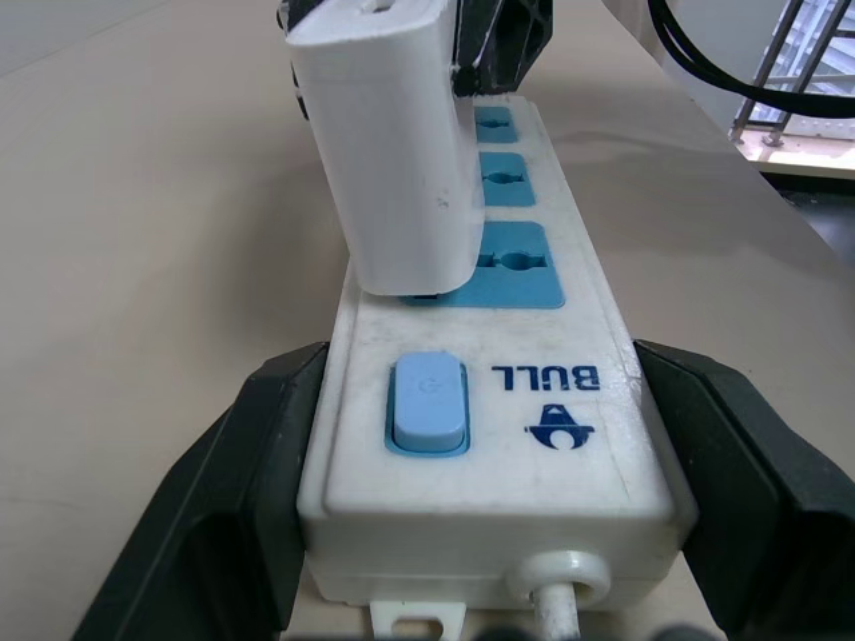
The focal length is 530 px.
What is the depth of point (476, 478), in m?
0.076
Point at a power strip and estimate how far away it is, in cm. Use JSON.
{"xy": [565, 490], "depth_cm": 7.4}
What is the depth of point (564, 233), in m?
0.129
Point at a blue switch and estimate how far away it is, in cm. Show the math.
Pixel: (429, 403)
Edge pixels: (390, 403), (466, 403)
Apparent span = 466 - 390 = 76 px
Physical span ≈ 1.2 cm
Distance from the camera = focal length × physical span / apparent span = 530 × 1.2 / 76 = 8.4 cm
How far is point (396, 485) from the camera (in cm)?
7.5
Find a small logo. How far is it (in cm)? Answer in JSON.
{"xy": [556, 419], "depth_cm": 8.4}
